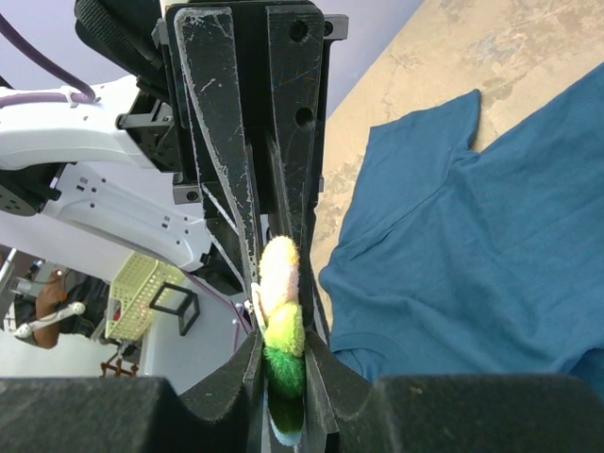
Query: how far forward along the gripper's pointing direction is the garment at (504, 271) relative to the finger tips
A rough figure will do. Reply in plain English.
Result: Along where the gripper points, the separation between its tips and the garment at (504, 271) is 15 cm.
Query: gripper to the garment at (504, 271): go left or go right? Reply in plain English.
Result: Relative to the end effector, the garment at (504, 271) falls on the right.
